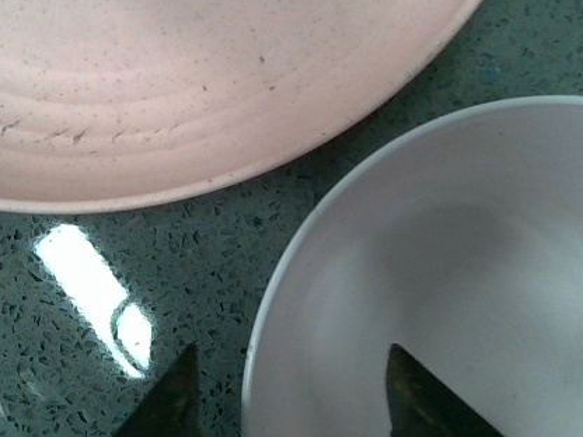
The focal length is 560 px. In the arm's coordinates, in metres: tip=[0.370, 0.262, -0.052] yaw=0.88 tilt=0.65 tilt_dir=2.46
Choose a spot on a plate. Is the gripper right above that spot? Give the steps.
Plate: pixel (6, 51)
Spot straight below the gripper: (280, 358)
Gap right in the picture: about -0.072 m
Gap up in the picture: about 0.076 m
Picture right, in the arm's axes = (cos(yaw), sin(yaw)) = (cos(0.88), sin(0.88)) = (0.637, 0.771)
Picture up, in the arm's axes = (-sin(yaw), cos(yaw)) = (-0.771, 0.637)
Move = gap right * picture right + gap up * picture up = -0.072 * (0.637, 0.771) + 0.076 * (-0.771, 0.637) = (-0.104, -0.007) m
New position = tip + move = (0.370, 0.262) + (-0.104, -0.007) = (0.266, 0.255) m
Distance to move = sqrt((-0.104)^2 + (-0.007)^2) = 0.104 m
Lined up (within 0.02 m)? 0.104 >= 0.02, so no
